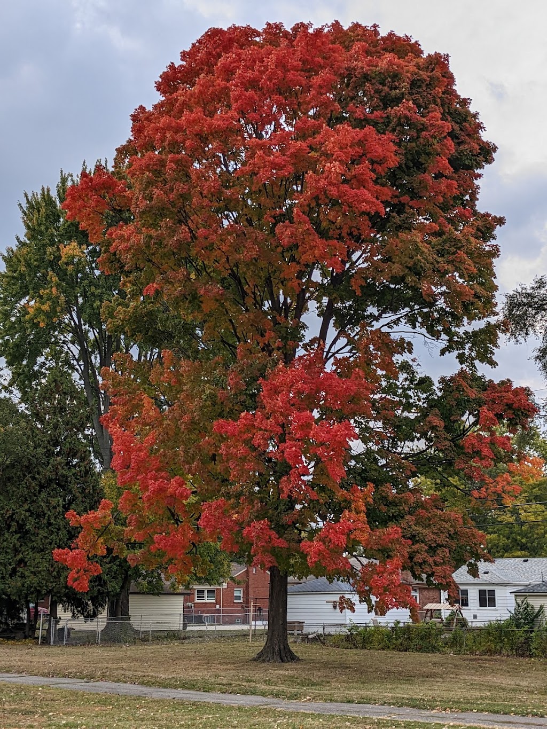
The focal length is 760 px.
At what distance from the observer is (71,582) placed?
816 inches

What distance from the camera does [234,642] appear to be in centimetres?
3206

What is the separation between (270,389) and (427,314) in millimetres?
5492

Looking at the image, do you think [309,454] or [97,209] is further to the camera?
[97,209]

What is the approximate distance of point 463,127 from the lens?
20172mm

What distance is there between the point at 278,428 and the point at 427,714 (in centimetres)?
668

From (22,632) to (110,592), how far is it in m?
4.82

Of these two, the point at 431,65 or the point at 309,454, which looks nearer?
the point at 309,454

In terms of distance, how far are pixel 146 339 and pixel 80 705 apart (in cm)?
1108

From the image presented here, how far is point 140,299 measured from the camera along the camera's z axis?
21562 millimetres

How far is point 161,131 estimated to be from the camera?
19.6 metres

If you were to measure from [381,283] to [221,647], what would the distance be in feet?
53.5

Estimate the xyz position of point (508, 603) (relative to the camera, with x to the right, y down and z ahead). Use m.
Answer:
(12.65, 12.87, 40.91)

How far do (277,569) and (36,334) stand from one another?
20.7 m

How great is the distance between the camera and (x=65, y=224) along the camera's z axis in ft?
113

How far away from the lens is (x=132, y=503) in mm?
19719

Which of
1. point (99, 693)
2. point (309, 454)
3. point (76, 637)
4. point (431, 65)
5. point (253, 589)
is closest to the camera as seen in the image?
point (99, 693)

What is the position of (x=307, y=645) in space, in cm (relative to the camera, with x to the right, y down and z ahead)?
(140, 1145, 3088)

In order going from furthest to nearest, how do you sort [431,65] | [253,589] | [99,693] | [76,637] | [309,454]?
[253,589] → [76,637] → [431,65] → [309,454] → [99,693]

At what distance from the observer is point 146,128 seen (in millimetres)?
20266

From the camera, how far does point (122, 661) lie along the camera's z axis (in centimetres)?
2188

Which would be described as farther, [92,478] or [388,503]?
[92,478]

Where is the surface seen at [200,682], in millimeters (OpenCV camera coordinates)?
(-1505, 6562, 15672)
